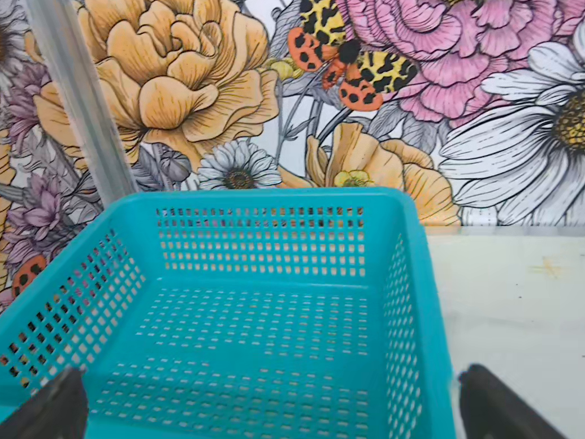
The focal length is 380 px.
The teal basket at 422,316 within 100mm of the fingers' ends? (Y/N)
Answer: N
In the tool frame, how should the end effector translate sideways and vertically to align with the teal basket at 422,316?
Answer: right: 103mm, down: 111mm
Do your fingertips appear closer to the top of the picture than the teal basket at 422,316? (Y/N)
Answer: N
